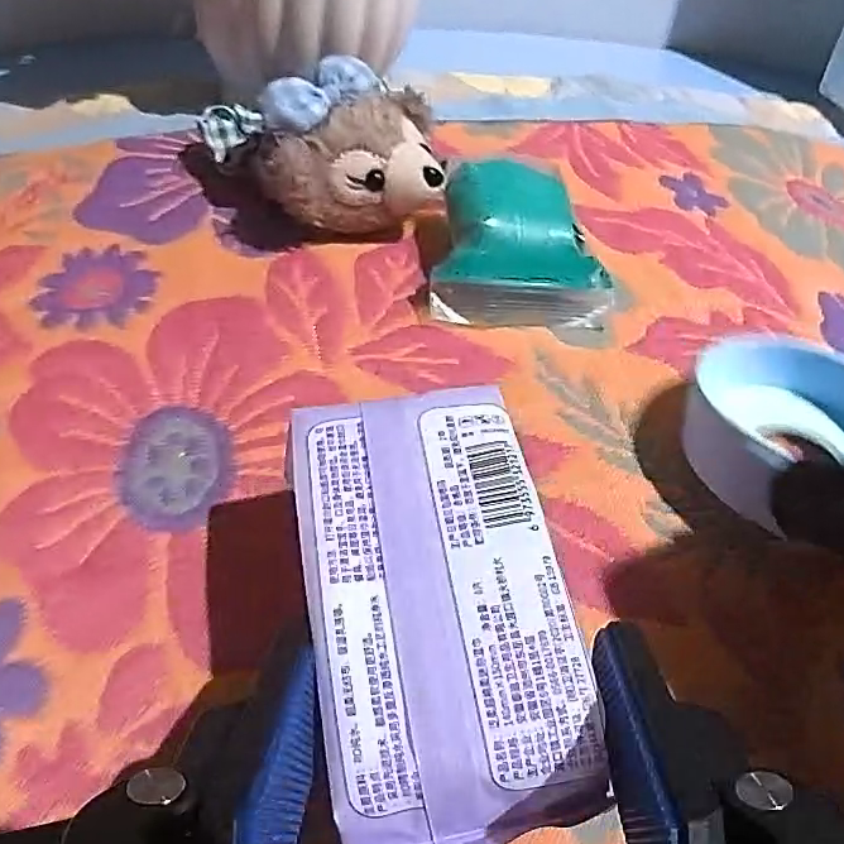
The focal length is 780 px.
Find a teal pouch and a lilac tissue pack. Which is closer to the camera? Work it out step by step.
Teal pouch: at (517, 243), depth ≈ 21.9 cm
Lilac tissue pack: at (445, 598), depth ≈ 11.7 cm
Depths: 11.7 < 21.9
Answer: lilac tissue pack
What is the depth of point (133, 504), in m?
0.168
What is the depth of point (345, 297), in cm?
22.4
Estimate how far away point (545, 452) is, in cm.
19.7
